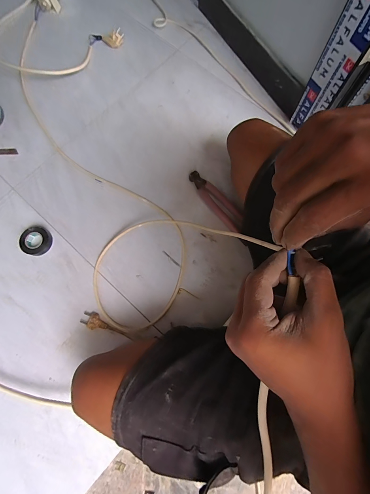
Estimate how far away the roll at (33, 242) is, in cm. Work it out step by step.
Endpoints: (18, 241), (52, 241)
Real span ≈ 7.9 cm
Apparent span = 52 - 18 = 34 px
Focal length ≈ 250 px
Depth = focal length × real span / apparent span = 250 × 7.9 / 34 = 58.1 cm
